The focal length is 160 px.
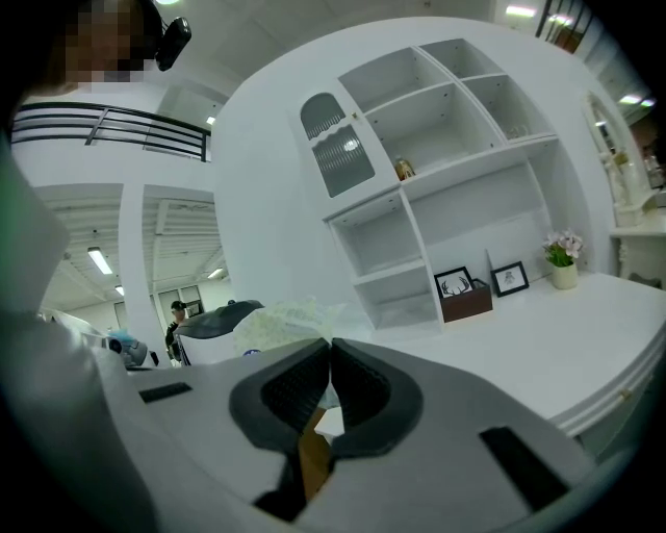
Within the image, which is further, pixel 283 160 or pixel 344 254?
pixel 283 160

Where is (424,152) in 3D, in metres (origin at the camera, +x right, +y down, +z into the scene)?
(0.416, -0.510, 0.575)

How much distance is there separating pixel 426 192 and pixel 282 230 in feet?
2.810

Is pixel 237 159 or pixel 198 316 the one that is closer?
pixel 198 316

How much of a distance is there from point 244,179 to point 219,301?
5.345 meters

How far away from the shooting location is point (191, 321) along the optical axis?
62.1 centimetres

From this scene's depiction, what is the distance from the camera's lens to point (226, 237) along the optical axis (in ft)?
4.588

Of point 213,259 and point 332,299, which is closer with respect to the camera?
point 332,299

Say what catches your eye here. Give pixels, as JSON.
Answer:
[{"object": "pack", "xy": [284, 321]}]

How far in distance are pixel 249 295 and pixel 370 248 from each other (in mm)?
1142

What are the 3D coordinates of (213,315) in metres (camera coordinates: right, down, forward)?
(-0.594, 0.261, 0.650)

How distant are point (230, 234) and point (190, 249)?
8.986 feet

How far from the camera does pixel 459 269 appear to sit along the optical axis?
57.8cm

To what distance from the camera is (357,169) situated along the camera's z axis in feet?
1.612

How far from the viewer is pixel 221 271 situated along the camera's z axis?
4.494 meters

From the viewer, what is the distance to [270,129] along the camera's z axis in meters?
0.986

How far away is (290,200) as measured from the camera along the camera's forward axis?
952 millimetres

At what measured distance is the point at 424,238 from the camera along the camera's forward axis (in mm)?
646
